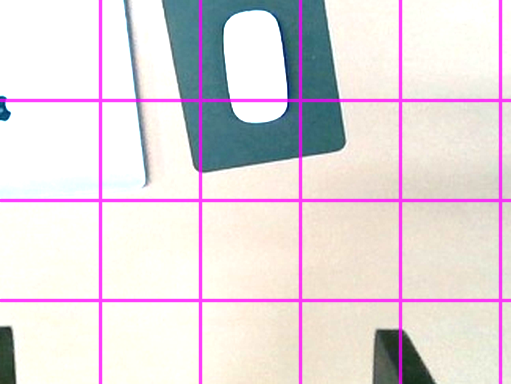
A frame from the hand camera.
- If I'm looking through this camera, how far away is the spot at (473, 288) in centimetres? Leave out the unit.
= 69.0
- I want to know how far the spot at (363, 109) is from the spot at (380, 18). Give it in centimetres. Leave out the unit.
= 9.5
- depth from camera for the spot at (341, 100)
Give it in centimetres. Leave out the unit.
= 63.7
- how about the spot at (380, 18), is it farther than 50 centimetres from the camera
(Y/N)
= Y
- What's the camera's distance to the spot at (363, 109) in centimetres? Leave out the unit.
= 63.9
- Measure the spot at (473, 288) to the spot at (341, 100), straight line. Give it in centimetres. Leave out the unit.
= 25.5
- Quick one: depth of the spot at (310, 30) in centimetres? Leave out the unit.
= 61.7
